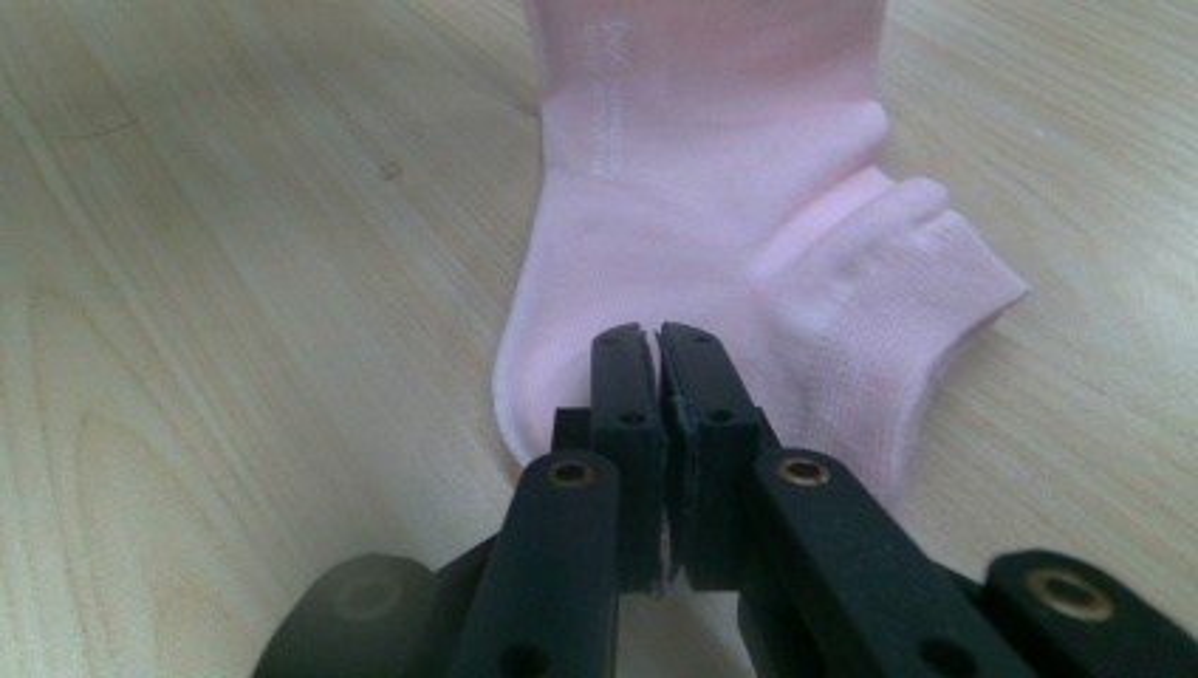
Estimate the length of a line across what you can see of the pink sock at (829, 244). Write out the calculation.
Real size ≈ 8.8 cm
Edges: (536, 219), (993, 258)
Apparent size = √((993 − 536)² + (258 − 219)²) = 459 px
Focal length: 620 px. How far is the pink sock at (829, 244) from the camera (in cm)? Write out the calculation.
Distance = focal length × real size / apparent size = 620 × 8.8 / 459 = 11.9 cm
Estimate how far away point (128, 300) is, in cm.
13.8
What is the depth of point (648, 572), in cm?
7.4
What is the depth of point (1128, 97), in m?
0.16
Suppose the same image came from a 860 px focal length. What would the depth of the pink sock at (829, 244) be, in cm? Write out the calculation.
Distance = focal length × real size / apparent size = 860 × 8.8 / 459 = 16.5 cm
